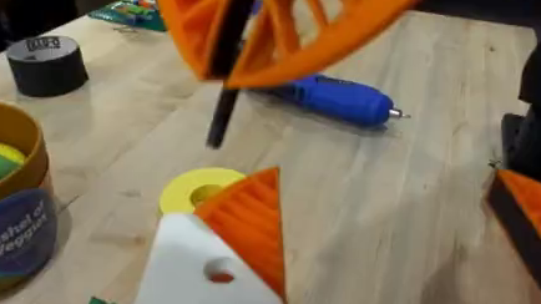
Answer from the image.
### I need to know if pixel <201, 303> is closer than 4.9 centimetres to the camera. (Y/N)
N

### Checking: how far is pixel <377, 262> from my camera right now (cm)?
36.9 centimetres

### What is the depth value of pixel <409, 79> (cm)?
65.3 centimetres

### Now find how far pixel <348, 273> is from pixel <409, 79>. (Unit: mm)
383 millimetres

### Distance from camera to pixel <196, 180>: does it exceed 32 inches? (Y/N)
N

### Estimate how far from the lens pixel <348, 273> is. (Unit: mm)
359 millimetres

